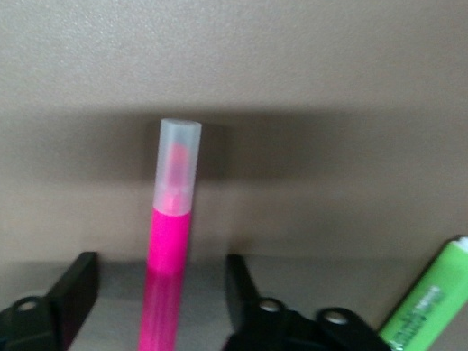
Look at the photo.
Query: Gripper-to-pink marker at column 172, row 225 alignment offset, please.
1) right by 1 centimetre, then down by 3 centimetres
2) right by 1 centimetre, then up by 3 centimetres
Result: 2
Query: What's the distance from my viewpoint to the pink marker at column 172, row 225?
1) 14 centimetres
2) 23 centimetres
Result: 1
